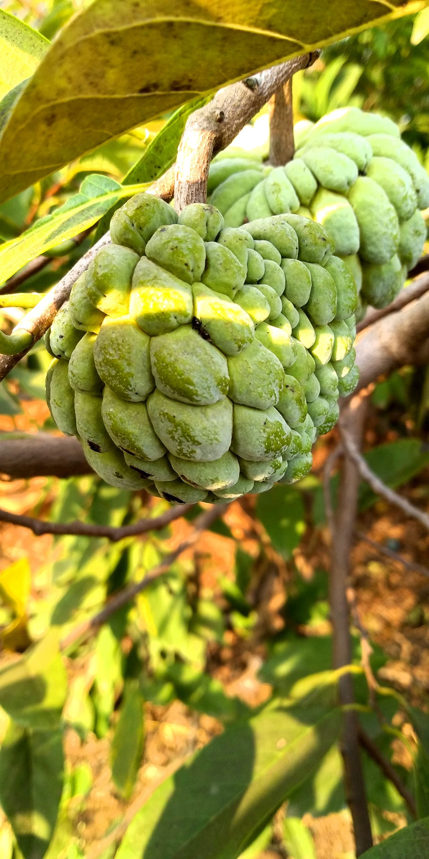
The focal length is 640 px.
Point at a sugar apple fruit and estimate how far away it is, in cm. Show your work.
Position in the image: (202, 350)
Opposite edges: (66, 433), (342, 260)
Apparent size = sqrt((342 - 66)**2 + (433 - 260)**2) = 326 px
Actual size ~ 8.5 cm
Depth = focal length * actual size / apparent size = 640 * 8.5 / 326 = 16.7 cm
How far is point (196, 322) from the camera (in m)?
0.160
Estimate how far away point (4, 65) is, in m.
0.200
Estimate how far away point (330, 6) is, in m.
0.145
